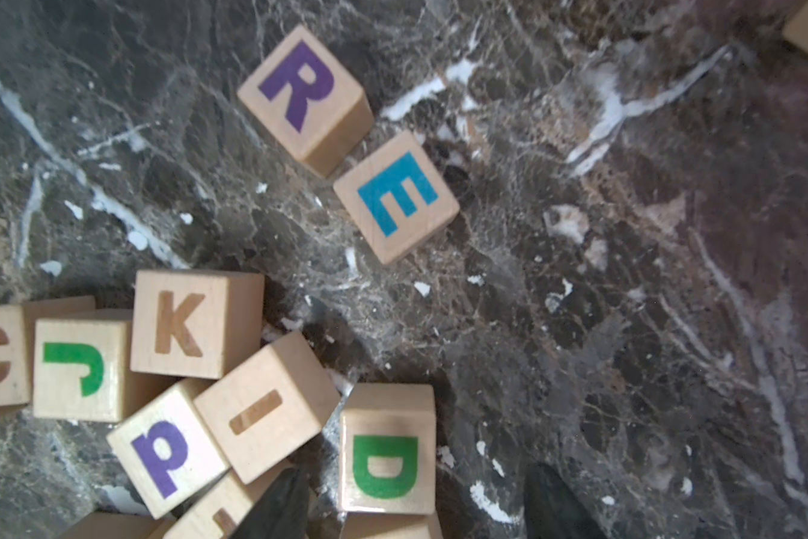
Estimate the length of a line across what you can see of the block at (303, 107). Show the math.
Real span ≈ 2.9 cm
Edge pixels: (274, 136), (345, 69)
Span in pixels = √((345 - 274)² + (136 - 69)²) = 98 px
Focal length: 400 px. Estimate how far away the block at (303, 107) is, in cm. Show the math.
Depth = focal length · real span / span in pixels = 400 · 2.9 / 98 = 11.8 cm
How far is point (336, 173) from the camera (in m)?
0.155
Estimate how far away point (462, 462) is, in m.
0.152
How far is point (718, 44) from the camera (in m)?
0.149
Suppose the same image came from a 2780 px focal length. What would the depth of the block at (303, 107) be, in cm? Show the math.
Depth = focal length · real span / span in pixels = 2780 · 2.9 / 98 = 82.3 cm
